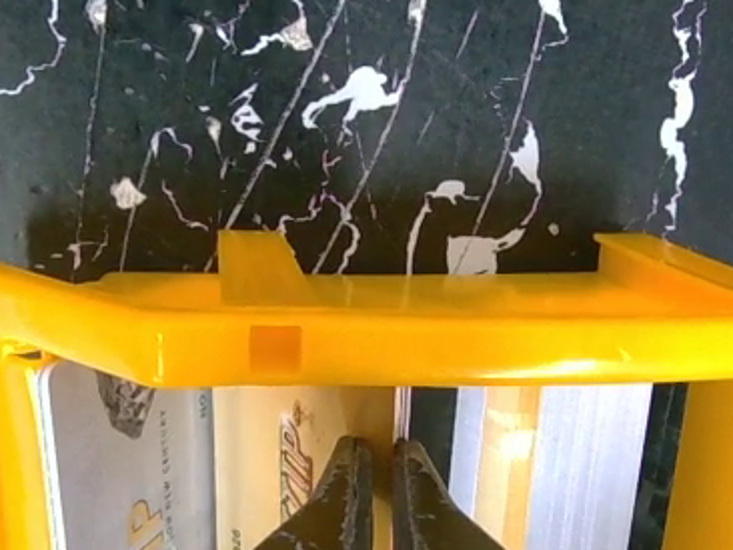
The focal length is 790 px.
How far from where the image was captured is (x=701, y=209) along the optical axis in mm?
199

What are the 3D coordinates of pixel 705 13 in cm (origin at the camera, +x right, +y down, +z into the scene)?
(8.0, -6.1, 18.8)

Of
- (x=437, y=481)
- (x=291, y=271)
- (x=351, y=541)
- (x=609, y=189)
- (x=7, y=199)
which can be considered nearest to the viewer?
(x=351, y=541)

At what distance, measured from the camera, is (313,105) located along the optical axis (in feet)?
0.575

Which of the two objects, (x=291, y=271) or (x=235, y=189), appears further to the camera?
(x=235, y=189)

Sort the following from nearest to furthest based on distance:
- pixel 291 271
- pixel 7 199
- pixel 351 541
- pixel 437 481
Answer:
pixel 351 541 → pixel 437 481 → pixel 291 271 → pixel 7 199

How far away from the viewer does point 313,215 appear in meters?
0.181

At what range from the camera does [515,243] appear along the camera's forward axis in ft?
0.628

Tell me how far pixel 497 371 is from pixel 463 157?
8.6 centimetres

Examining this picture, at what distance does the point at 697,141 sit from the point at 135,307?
0.147 meters

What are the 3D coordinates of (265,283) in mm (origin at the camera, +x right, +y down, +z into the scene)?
(-17, 2, 134)

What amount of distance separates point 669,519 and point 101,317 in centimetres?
16.8

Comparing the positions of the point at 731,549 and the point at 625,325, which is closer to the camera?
the point at 625,325

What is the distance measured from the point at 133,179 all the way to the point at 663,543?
0.551 feet

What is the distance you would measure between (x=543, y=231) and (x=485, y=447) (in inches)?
2.15

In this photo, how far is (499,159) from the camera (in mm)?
186

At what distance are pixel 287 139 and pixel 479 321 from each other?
0.272 feet

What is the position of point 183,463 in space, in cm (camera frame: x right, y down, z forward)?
(-3.9, 4.0, 16.6)

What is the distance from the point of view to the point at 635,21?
0.607ft

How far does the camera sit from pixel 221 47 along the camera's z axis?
0.556ft

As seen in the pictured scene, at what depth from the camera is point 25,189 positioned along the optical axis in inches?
6.61

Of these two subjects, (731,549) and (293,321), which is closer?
(293,321)

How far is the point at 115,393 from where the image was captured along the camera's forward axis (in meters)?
0.141
